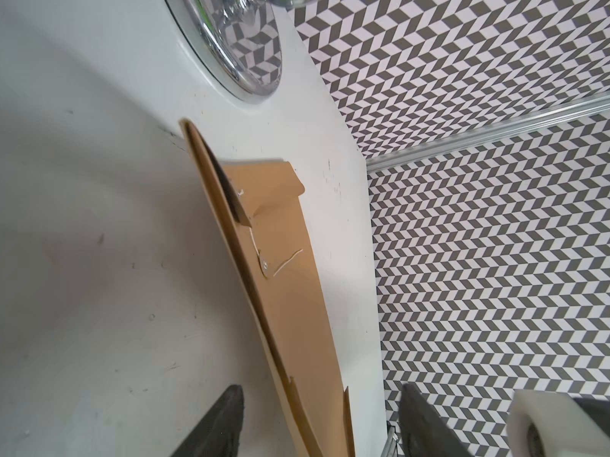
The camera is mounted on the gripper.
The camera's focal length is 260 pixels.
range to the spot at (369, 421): 55.8 centimetres
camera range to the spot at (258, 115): 30.2 centimetres
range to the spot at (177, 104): 19.5 centimetres
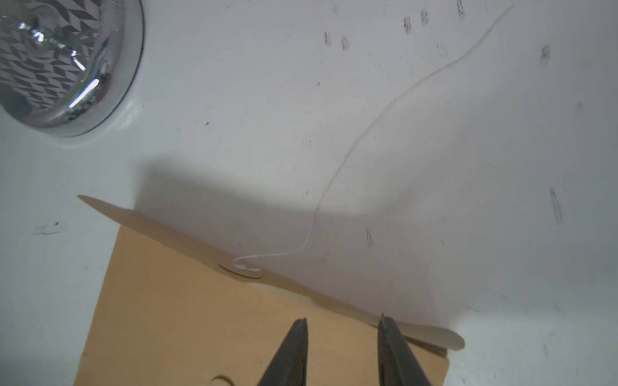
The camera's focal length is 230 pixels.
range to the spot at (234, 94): 17.2 centimetres
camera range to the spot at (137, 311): 17.7 centimetres
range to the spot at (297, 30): 16.2 centimetres
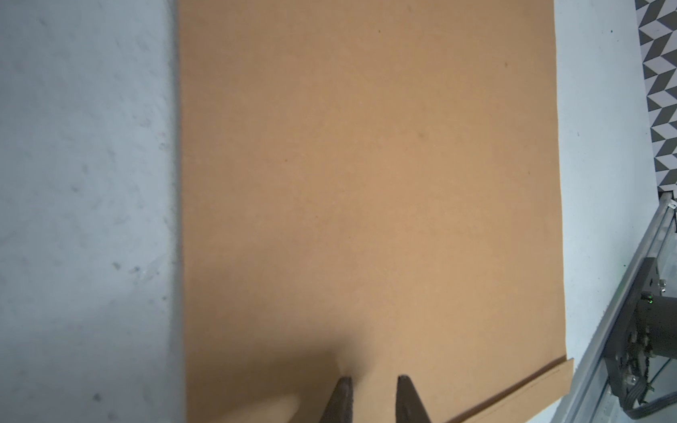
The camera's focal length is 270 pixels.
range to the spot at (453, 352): 13.4 centimetres
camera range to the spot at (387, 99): 12.1 centimetres
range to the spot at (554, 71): 21.5 centimetres
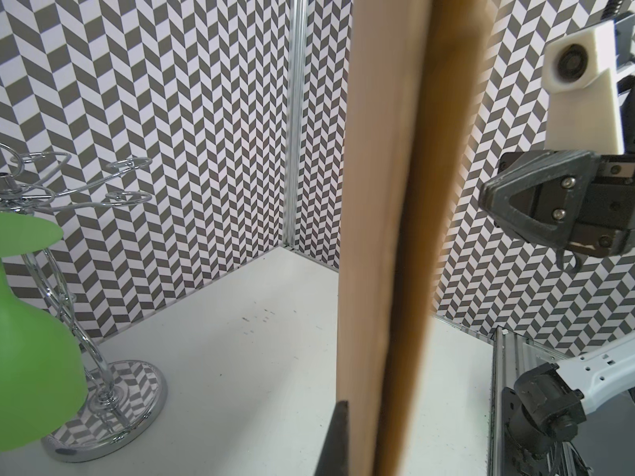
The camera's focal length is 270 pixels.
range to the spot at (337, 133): 72.9 centimetres
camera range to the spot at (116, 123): 48.1 centimetres
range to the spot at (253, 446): 39.7 centimetres
